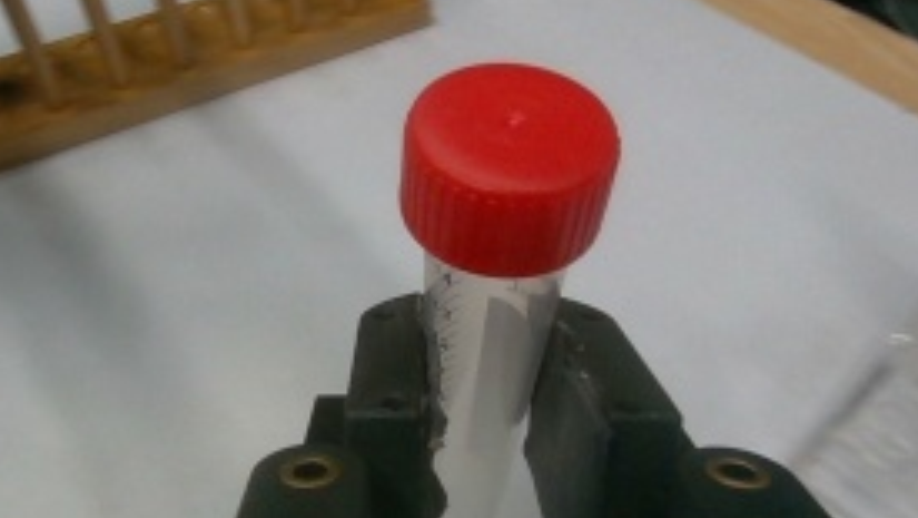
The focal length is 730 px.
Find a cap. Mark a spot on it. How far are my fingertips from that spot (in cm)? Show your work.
Where the fingertips would meet: pixel (467, 362), depth ≈ 11.2 cm
Cap: pixel (512, 128), depth ≈ 6.0 cm
Forward = object depth - fingertip depth = 6.0 - 11.2 = -5.2 cm
Right of the fingertips ≈ 0.0 cm
Down from the fingertips ≈ -2.2 cm
Distance = sqrt(forward^2 + right^2 + down^2) = sqrt((-5.2)^2 + 0.0^2 + (-2.2)^2) = 5.6 cm
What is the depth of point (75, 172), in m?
0.324
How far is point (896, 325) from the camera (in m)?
0.265
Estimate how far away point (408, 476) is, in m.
0.076
